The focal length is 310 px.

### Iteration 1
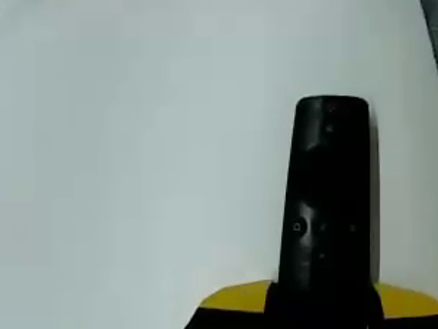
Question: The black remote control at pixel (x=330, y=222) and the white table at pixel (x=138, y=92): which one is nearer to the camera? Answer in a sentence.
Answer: Weighing the black remote control at pixel (x=330, y=222) against the white table at pixel (x=138, y=92) for camera distance, the nearer is the black remote control.

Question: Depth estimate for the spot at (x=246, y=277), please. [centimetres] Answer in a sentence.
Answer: Relative to the camera, the spot at (x=246, y=277) sits at a depth of 13.9 centimeters.


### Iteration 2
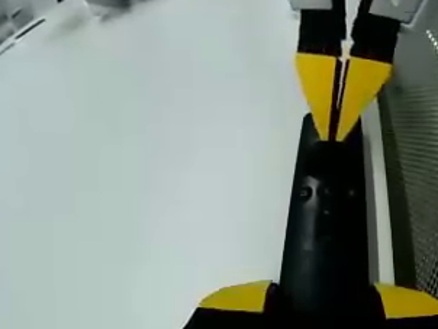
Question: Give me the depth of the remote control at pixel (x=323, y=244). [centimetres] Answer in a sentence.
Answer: The distance from the camera to the remote control at pixel (x=323, y=244) is 12.5 centimeters.


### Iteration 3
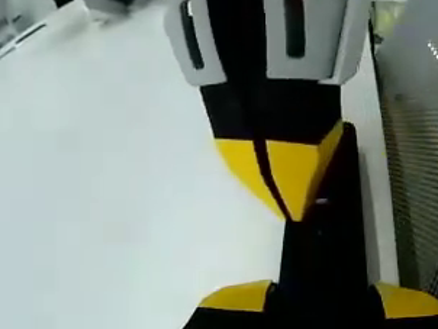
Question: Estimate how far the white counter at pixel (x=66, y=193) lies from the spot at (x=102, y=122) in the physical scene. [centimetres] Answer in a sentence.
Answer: Measured point to point, the spot at (x=102, y=122) and the white counter at pixel (x=66, y=193) are 8.3 centimeters apart.

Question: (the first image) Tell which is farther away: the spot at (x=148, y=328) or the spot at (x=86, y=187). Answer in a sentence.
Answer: Of the pair the spot at (x=148, y=328) and the spot at (x=86, y=187), the one farther out is the spot at (x=86, y=187).

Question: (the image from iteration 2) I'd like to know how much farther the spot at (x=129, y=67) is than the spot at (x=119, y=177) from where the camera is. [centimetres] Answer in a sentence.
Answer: The spot at (x=129, y=67) is farther from the camera than the spot at (x=119, y=177) by 12.3 centimeters.

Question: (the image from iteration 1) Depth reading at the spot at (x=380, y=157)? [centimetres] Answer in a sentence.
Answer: Measured from the camera, the spot at (x=380, y=157) is 13.7 centimeters away.

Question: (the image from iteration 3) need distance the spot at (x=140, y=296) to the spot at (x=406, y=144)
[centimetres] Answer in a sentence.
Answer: The 3D distance between the spot at (x=140, y=296) and the spot at (x=406, y=144) comes to 20.1 centimeters.

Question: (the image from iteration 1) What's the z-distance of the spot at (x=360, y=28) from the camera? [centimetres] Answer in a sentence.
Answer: Seen from the camera, the spot at (x=360, y=28) lies at a depth of 17.2 centimeters.

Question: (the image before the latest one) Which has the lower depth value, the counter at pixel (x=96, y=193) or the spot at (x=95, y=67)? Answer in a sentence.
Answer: In the comparison between the counter at pixel (x=96, y=193) and the spot at (x=95, y=67), the closer to the camera is the counter at pixel (x=96, y=193).

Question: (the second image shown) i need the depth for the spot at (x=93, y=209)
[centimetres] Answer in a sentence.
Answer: Looking through the camera, the spot at (x=93, y=209) is about 19.8 centimeters away.

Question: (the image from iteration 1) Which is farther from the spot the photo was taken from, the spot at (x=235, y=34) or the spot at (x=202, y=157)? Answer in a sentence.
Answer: Looking at the spot at (x=235, y=34) and the spot at (x=202, y=157), the one further back is the spot at (x=235, y=34).

